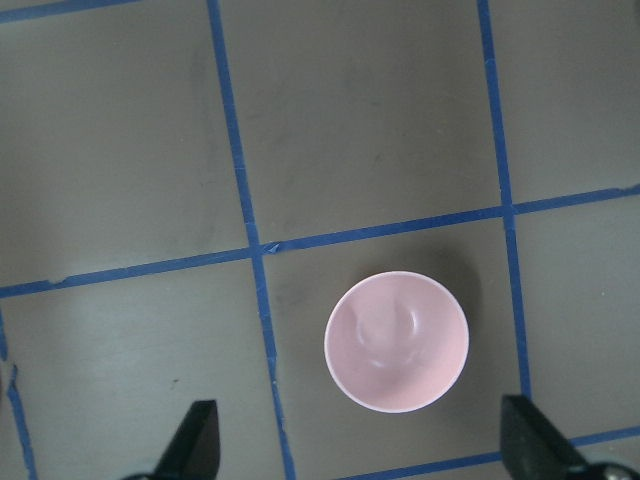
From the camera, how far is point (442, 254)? 42.9 cm
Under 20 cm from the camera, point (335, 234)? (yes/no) no
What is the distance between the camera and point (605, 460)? 45.6 cm
